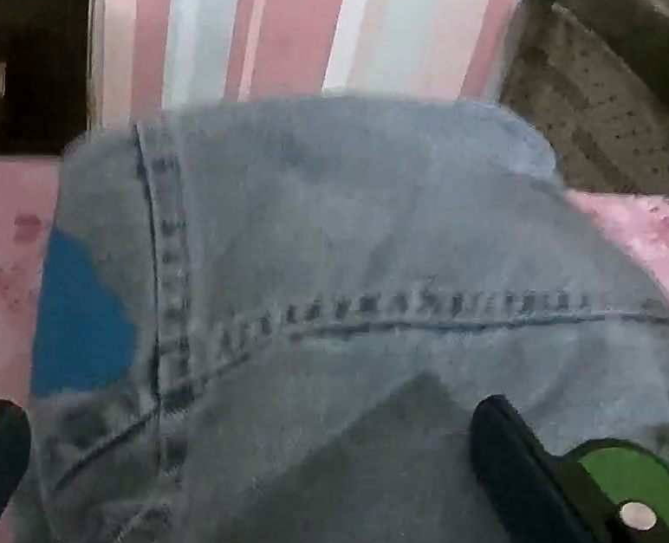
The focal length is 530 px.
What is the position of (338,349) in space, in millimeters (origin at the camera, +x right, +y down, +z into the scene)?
(1, 17, 117)

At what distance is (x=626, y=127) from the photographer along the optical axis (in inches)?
25.38

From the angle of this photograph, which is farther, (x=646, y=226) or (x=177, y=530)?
(x=646, y=226)

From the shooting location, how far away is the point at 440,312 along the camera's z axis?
0.13 meters

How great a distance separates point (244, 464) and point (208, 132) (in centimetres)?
10.2

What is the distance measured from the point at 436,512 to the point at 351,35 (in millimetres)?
763

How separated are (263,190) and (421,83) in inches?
30.12

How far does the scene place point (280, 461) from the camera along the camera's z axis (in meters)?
0.10

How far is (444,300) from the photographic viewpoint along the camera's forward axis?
0.13 m

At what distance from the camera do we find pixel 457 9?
76.0 centimetres

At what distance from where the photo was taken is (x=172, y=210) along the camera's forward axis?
0.445 feet

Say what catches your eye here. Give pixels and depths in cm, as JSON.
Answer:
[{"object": "jeans", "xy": [313, 391], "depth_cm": 10.9}]

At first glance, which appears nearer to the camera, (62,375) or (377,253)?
(62,375)

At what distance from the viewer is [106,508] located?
95 mm

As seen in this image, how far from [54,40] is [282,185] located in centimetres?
34.6

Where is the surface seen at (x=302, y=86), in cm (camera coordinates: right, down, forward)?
(-4.3, -28.2, 78.2)

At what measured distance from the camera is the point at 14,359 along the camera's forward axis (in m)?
0.17

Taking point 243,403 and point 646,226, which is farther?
point 646,226
